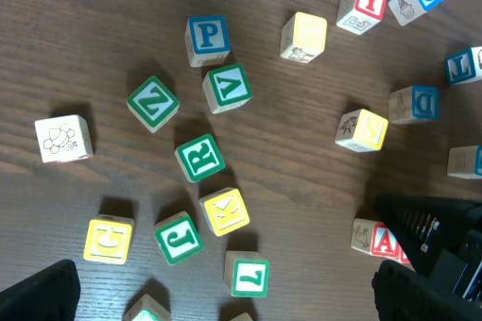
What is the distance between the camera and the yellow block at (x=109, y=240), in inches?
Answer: The range from the camera to the yellow block at (x=109, y=240) is 9 inches.
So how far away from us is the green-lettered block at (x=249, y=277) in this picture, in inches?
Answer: The distance between the camera and the green-lettered block at (x=249, y=277) comes out to 10 inches.
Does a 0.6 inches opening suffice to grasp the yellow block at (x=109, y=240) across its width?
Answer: No
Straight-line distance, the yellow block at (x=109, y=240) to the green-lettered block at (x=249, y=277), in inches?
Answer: The straight-line distance between the yellow block at (x=109, y=240) and the green-lettered block at (x=249, y=277) is 4 inches.
